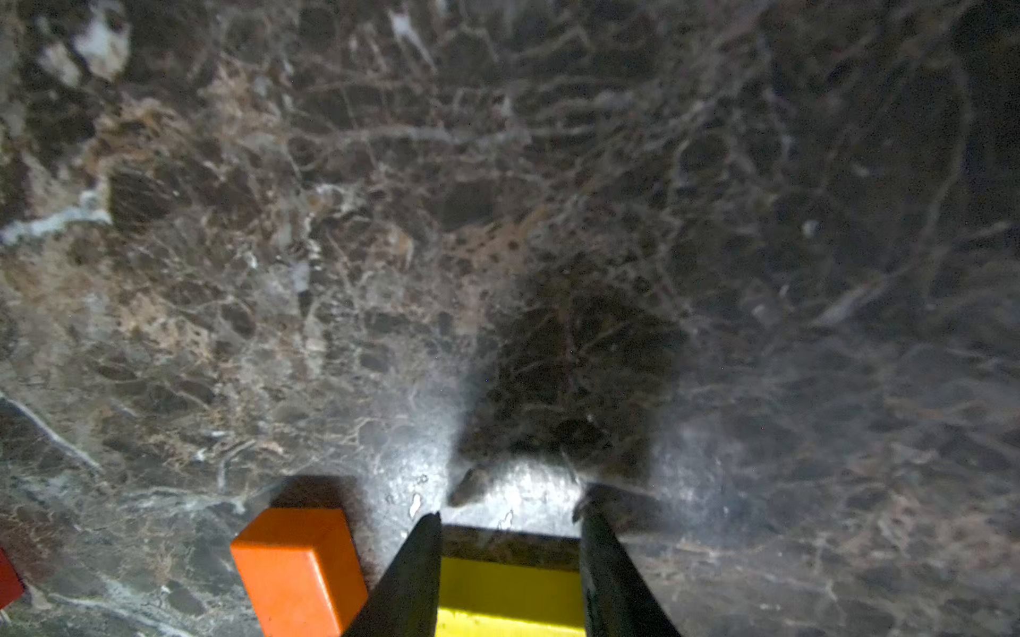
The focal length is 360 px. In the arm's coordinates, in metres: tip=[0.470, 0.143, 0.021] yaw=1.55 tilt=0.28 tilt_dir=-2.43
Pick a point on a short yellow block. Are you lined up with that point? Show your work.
Short yellow block: at (510, 596)
Spot straight below the gripper: (510, 516)
Offset right in the image: about 0.002 m
Offset up in the image: about -0.016 m
Image right, in the arm's axes = (cos(yaw), sin(yaw)) = (cos(1.55), sin(1.55)) = (0.021, 1.000)
Image up, in the arm's axes = (-sin(yaw), cos(yaw)) = (-1.000, 0.021)
Move = offset right * image right + offset up * image up = 0.002 * (0.021, 1.000) + (-0.016) * (-1.000, 0.021) = (0.016, 0.002) m
Goal = tip + move = (0.470, 0.143) + (0.016, 0.002) = (0.486, 0.145) m
Distance to move = sqrt(0.016^2 + 0.002^2) = 0.016 m
Lined up (within 0.02 m)? 0.016 < 0.02, so yes
